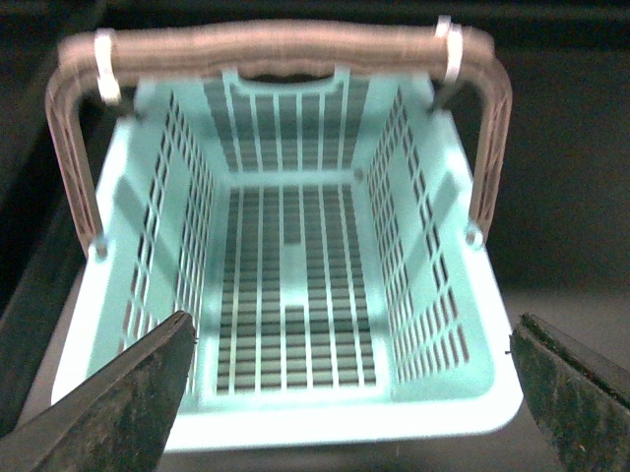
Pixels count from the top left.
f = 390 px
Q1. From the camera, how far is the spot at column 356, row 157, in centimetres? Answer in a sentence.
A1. It's 53.0 cm away.

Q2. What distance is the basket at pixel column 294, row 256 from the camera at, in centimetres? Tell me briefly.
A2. Close to 48.4 cm.

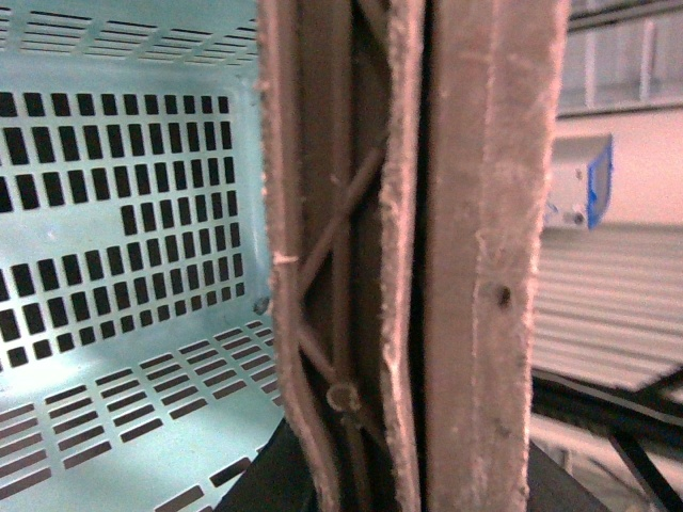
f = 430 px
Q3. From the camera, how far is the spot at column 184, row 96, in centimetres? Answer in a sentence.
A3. It's 14.9 cm away.

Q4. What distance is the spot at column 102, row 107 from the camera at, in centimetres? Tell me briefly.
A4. Close to 13.7 cm.

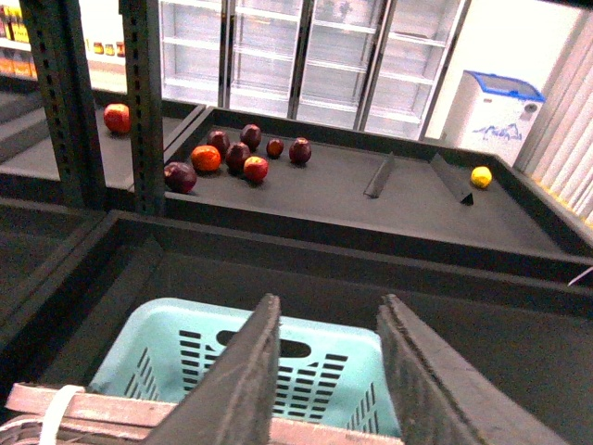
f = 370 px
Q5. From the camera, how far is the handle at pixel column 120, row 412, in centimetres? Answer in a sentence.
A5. It's 19.0 cm away.

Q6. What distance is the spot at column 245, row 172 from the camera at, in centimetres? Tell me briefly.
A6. Close to 108.9 cm.

